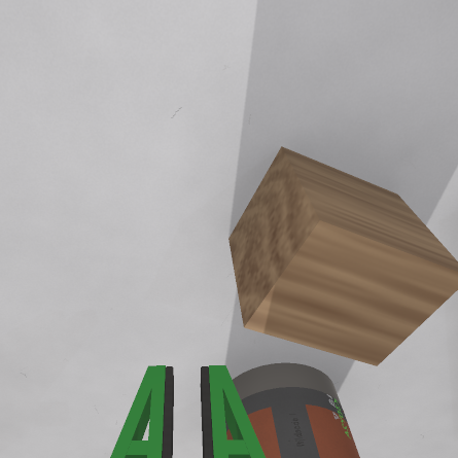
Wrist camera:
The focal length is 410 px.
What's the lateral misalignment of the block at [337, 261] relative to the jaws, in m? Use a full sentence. The lateral move that lines the hand up with the block at [337, 261] is 0.042 m to the right.
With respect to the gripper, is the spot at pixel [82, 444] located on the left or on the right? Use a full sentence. Compared with the jaws, the spot at pixel [82, 444] is off to the left.
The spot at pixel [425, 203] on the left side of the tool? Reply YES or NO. NO
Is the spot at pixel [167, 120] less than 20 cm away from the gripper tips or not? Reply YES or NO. YES
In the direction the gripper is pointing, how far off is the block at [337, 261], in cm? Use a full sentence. Depth-wise, along the approach, the block at [337, 261] lies in front of the fingers by 2.1 cm.
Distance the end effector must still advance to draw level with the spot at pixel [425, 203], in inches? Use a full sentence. In the gripper's forward direction, the gap from the tips to the spot at pixel [425, 203] measures 2.8 in.
